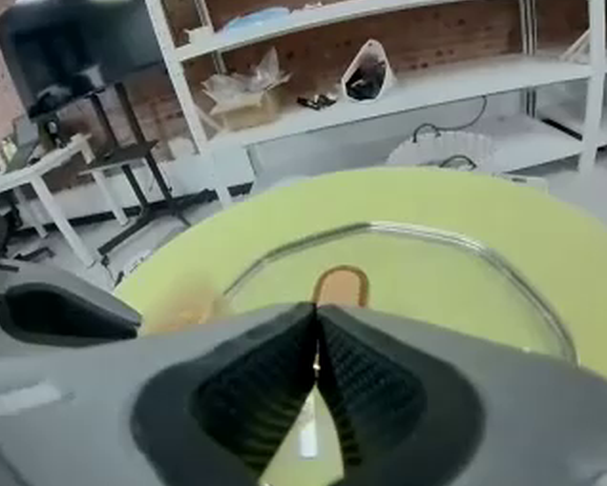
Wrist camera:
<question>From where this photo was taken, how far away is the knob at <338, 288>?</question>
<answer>18.9 cm</answer>
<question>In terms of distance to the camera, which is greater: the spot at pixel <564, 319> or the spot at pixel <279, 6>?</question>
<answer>the spot at pixel <279, 6></answer>
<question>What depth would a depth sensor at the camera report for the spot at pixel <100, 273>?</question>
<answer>180.0 cm</answer>
